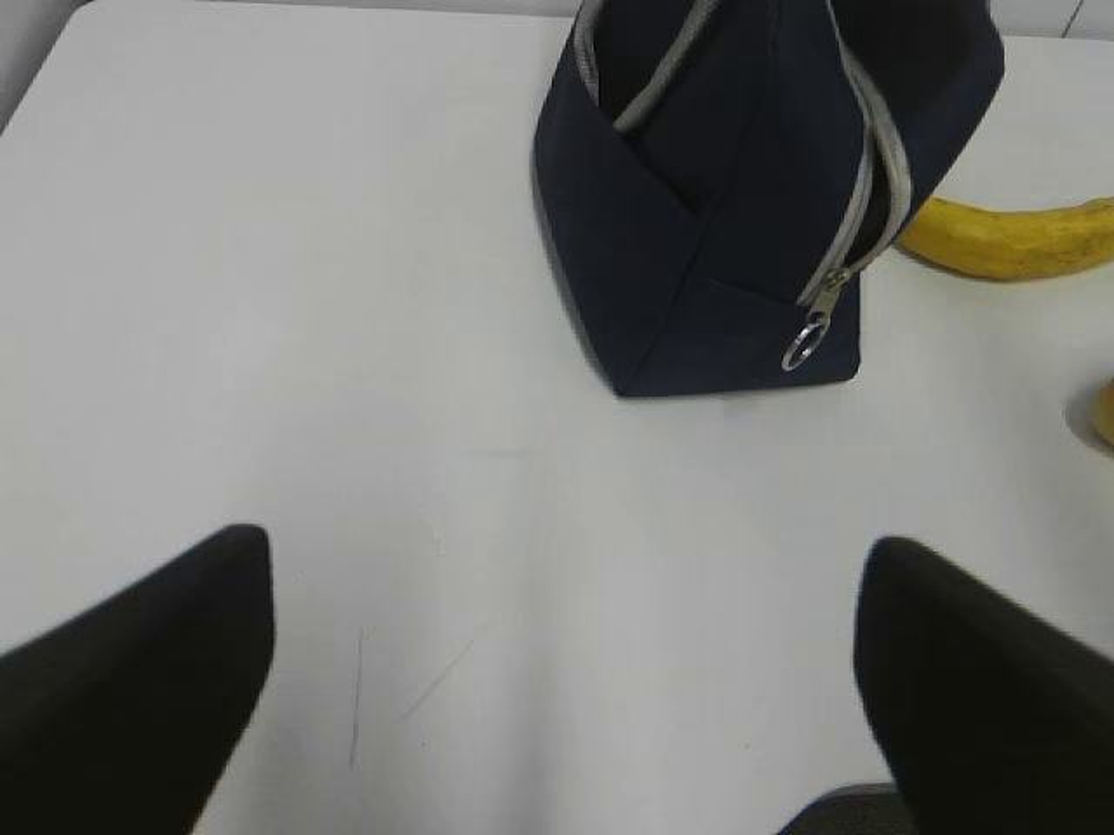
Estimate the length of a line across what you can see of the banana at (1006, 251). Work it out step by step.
Actual size ≈ 3.9 cm
Edge pixels: (1006, 213), (1006, 280)
Size in pixels = 280 − 213 = 67 px
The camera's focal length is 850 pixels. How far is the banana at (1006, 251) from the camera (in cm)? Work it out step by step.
Distance from the camera = focal length × actual size / size in pixels = 850 × 3.9 / 67 = 49.5 cm
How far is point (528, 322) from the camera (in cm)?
47.7
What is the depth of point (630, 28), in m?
0.401
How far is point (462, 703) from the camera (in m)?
0.345
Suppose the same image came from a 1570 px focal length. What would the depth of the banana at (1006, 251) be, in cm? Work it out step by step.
Distance from the camera = focal length × actual size / size in pixels = 1570 × 3.9 / 67 = 91.4 cm
